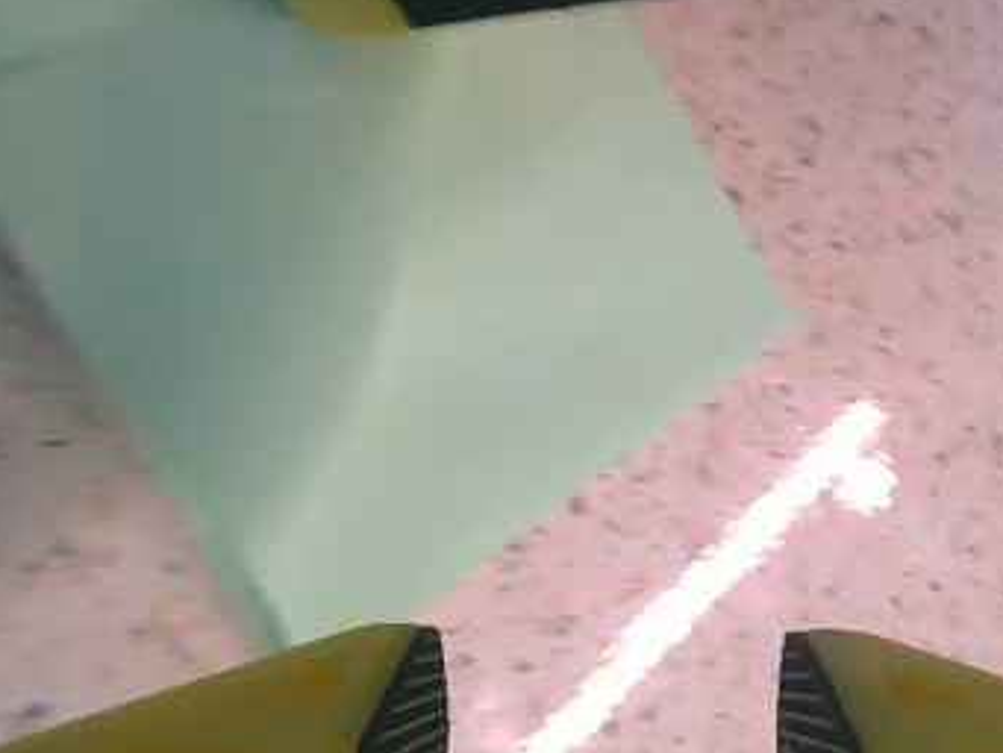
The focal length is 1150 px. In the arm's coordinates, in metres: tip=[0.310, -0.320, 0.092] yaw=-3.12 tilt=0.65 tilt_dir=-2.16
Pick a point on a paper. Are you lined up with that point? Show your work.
Paper: pixel (392, 292)
Where the gripper would land, going straight down: (398, 518)
Error right in the picture ≈ -0.001 m
Error up in the picture ≈ 0.033 m
Picture right, in the arm's axes = (cos(yaw), sin(yaw)) = (cos(-3.12), sin(-3.12)) = (-1.000, -0.022)
Picture up, in the arm's axes = (-sin(yaw), cos(yaw)) = (0.022, -1.000)
Move = error right × picture right + error up × picture up = -0.001 × (-1.000, -0.022) + 0.033 × (0.022, -1.000) = (0.002, -0.033) m
Target = tip + move = (0.310, -0.320) + (0.002, -0.033) = (0.312, -0.353) m
Distance to move = √(0.002² + (-0.033)²) = 0.033 m
Lined up (within 0.02 m)? 0.033 ≥ 0.02, so no
